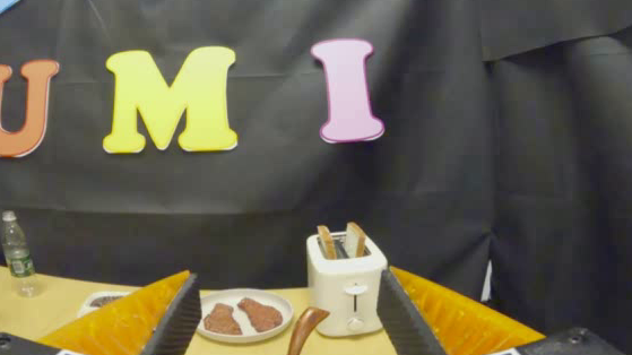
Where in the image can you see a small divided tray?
[100,302]

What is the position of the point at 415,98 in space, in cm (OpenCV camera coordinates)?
(27.2, -23.3, 92.6)

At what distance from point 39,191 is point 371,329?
88.0cm

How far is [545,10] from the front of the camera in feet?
2.23

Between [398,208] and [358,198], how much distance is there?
11.7cm

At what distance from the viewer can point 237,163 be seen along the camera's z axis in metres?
0.87

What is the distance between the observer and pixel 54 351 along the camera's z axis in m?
0.07

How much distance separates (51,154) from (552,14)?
1.35m

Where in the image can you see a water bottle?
(16, 252)

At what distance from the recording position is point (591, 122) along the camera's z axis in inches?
24.83

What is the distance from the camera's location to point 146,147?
2.738 feet

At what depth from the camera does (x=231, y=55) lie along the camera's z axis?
85.9cm

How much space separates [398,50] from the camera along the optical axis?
88.9 centimetres

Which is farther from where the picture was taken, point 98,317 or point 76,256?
point 76,256

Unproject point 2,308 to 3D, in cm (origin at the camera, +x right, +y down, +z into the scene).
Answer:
(-64.1, 35.2, 49.7)

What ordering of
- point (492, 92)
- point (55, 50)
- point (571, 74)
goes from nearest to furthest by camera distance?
1. point (571, 74)
2. point (55, 50)
3. point (492, 92)

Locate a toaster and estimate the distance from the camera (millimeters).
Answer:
(347, 280), 551 millimeters

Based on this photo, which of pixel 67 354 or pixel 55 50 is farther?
pixel 55 50

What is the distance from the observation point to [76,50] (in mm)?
753

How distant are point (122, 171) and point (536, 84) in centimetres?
108.7
